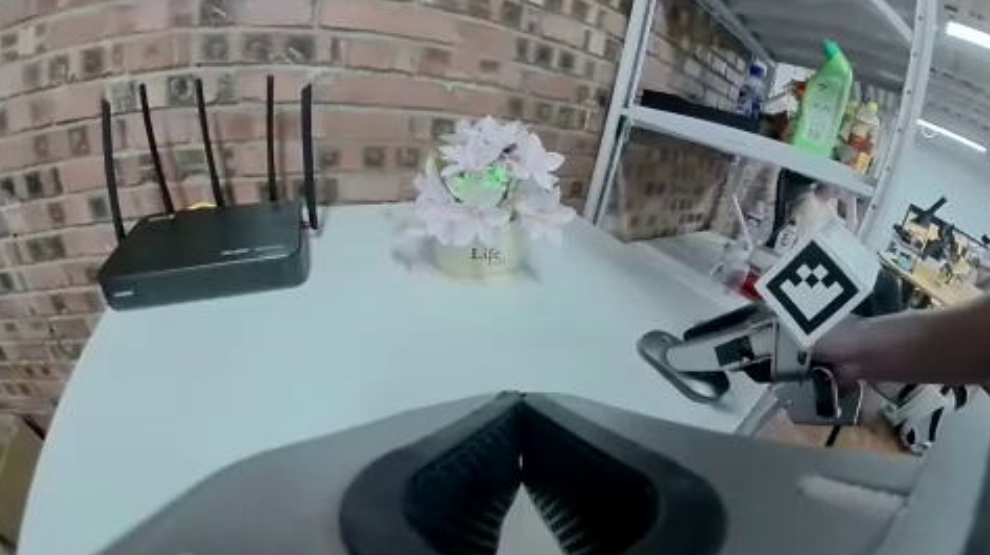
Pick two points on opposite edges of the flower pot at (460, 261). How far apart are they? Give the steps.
Physical span ≈ 12.1 cm
Edge pixels: (439, 266), (526, 243)
Span in the image = √((526 - 439)² + (266 - 243)²) = 90 px
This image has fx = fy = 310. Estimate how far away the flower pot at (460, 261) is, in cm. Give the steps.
Depth = focal length × physical span / span in the image = 310 × 12.1 / 90 = 41.7 cm
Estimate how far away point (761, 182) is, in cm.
154.7
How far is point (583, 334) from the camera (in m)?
0.35
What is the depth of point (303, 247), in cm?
34.0
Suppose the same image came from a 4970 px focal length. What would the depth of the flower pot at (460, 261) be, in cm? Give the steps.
Depth = focal length × physical span / span in the image = 4970 × 12.1 / 90 = 668.2 cm
